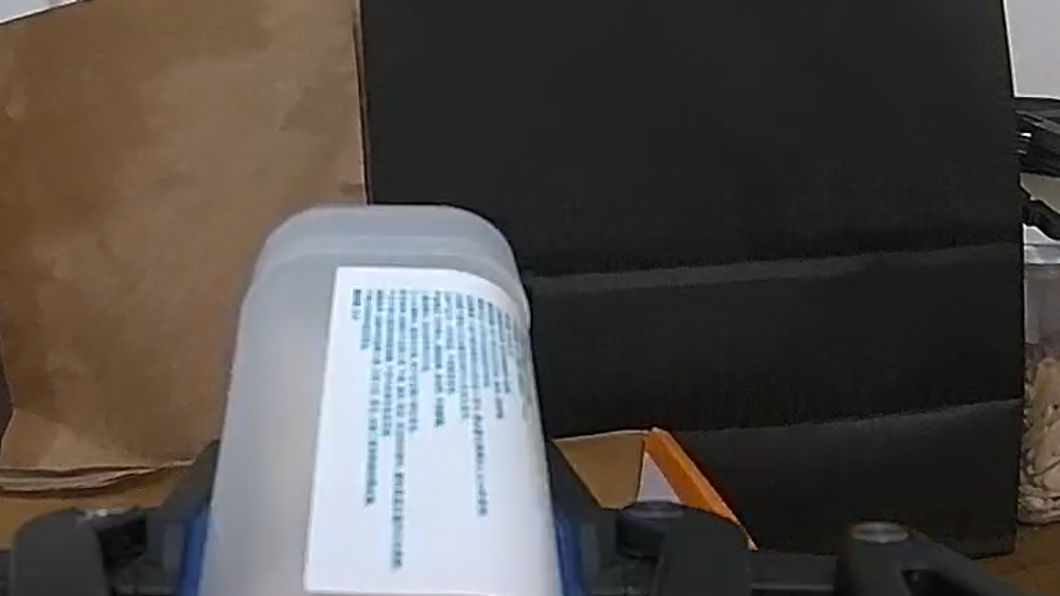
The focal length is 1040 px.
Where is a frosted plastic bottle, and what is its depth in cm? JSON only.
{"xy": [381, 592], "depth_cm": 8.7}
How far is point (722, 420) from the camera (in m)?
0.372
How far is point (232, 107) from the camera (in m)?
0.453
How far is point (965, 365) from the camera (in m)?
0.350
